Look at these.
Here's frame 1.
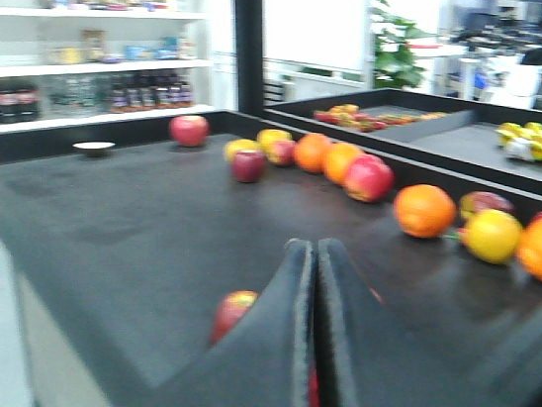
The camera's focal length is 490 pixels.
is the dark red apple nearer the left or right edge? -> Right.
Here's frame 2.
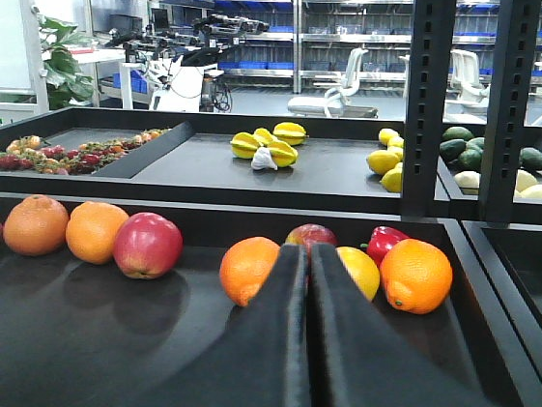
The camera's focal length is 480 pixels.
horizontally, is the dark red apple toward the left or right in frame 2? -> Left.
